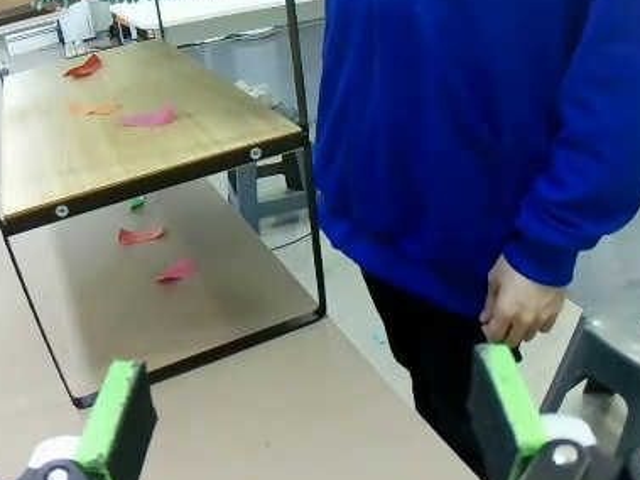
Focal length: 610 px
From the lens, the spot at pixel (434, 237) is about 610 mm away.
Between the spot at pixel (257, 201) and the shelf near (135, 134), the distance is 1870 mm.
Taking depth into account, the spot at pixel (434, 237) and the spot at pixel (509, 54) are 209 mm apart.
The picture puts the shelf near (135, 134) at a depth of 421 mm.
Weighing the spot at pixel (257, 201) against the spot at pixel (517, 14) for camera distance, the nearer is the spot at pixel (517, 14).
Between the spot at pixel (500, 90) and the spot at pixel (299, 247), the lens is nearest to the spot at pixel (500, 90).
The spot at pixel (509, 54) sits 470 mm from the camera.
